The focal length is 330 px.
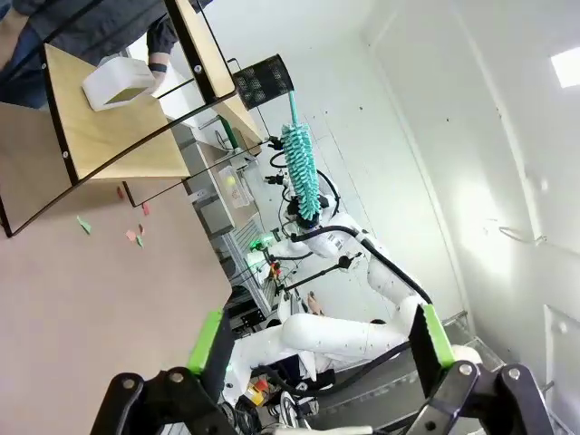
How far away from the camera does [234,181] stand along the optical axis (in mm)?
2316

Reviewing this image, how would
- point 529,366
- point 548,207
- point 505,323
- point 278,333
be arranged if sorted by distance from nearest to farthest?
point 278,333, point 548,207, point 529,366, point 505,323

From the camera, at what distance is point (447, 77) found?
2177mm

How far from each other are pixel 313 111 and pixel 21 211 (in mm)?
3389

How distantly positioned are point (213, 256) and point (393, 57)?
9.079 feet

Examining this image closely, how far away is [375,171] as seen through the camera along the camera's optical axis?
353.3 cm

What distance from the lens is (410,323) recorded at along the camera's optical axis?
0.878m

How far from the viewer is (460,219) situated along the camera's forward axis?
3.079m

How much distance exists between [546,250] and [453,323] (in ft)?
7.696

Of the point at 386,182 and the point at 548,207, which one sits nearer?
the point at 548,207

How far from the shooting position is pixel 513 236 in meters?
2.153

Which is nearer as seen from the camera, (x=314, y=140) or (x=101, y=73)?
(x=101, y=73)

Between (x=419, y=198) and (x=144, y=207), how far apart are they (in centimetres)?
333.9

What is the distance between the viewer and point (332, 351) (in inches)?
35.12

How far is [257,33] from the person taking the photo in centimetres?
272.1

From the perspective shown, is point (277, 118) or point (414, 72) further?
point (277, 118)

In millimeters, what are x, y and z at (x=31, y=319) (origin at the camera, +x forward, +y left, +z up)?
(313, 331, -123)

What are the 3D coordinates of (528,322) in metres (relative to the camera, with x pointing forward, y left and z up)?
(2.285, -2.114, -0.882)

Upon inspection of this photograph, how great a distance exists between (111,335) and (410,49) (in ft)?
9.619

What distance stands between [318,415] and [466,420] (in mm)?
1726

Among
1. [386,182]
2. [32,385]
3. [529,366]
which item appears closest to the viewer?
[32,385]

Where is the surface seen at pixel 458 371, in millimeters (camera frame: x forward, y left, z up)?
(82, -50, -44)

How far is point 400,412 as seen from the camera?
2898 mm
